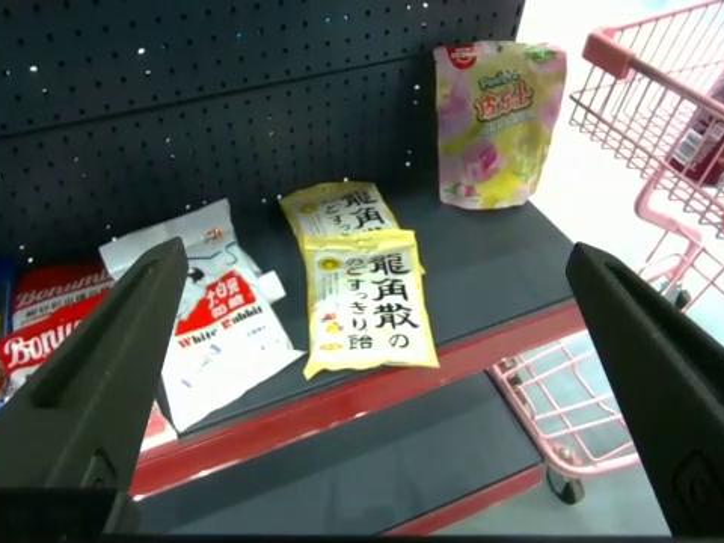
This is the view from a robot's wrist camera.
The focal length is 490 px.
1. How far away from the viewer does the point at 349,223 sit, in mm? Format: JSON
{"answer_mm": 613}
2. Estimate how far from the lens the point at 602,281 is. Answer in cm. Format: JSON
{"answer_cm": 11.5}
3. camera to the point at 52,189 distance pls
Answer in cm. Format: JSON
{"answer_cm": 52.9}
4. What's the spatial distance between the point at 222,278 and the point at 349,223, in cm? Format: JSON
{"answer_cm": 17.9}
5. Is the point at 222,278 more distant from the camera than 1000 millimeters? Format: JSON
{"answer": false}
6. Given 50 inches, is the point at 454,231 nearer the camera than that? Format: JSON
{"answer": true}
